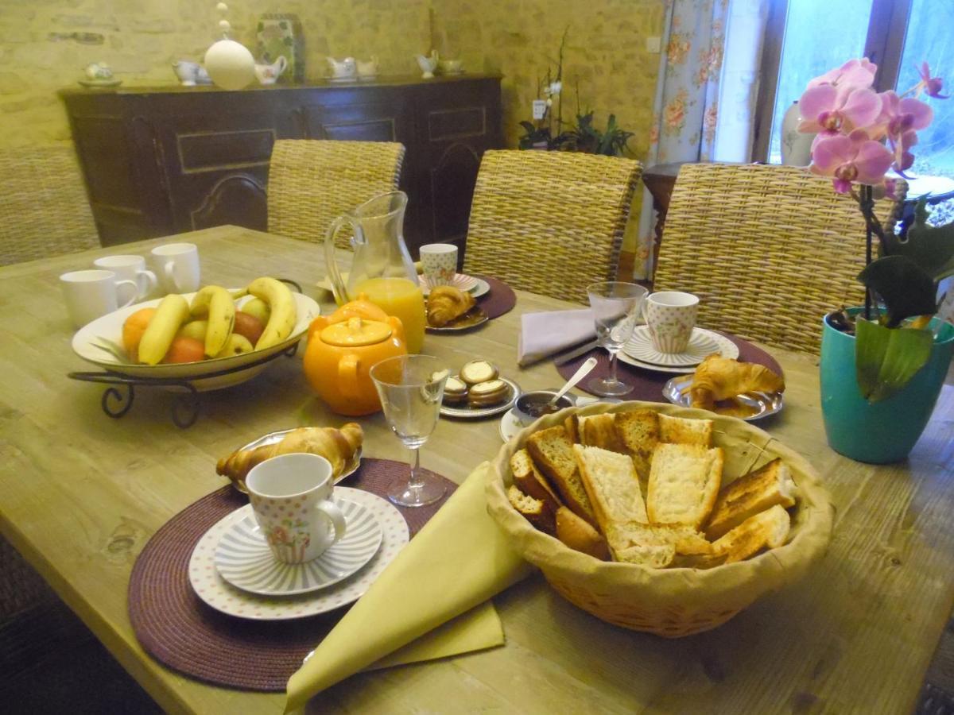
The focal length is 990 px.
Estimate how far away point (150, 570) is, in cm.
94.6
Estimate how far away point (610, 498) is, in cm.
90.6
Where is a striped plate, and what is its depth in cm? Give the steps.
Position in the image: (295, 577)
Endpoints: (216, 568), (378, 543)
Apparent size = √((378 − 216)² + (568 − 543)²) = 164 px
Real size ≈ 15.6 cm
Distance from the camera = focal length × real size / apparent size = 990 × 15.6 / 164 = 94.2 cm
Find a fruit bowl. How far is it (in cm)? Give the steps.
Position in the image: (195, 372)
Endpoints: (75, 352), (307, 330)
Apparent size = √((307 − 75)² + (352 − 330)²) = 233 px
Real size ≈ 30.2 cm
Distance from the camera = focal length × real size / apparent size = 990 × 30.2 / 233 = 128.3 cm
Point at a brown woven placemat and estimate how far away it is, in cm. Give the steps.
Position in the image: (223, 633)
Endpoints: (143, 647), (455, 485)
Apparent size = √((455 − 143)² + (647 − 485)²) = 352 px
Real size ≈ 31.4 cm
Distance from the camera = focal length × real size / apparent size = 990 × 31.4 / 352 = 88.3 cm
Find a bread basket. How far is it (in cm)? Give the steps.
Position in the image: (672, 585)
Endpoints: (515, 548), (830, 531)
Apparent size = √((830 − 515)² + (548 − 531)²) = 315 px
Real size ≈ 25.6 cm
Distance from the camera = focal length × real size / apparent size = 990 × 25.6 / 315 = 80.5 cm
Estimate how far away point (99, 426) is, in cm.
123.2
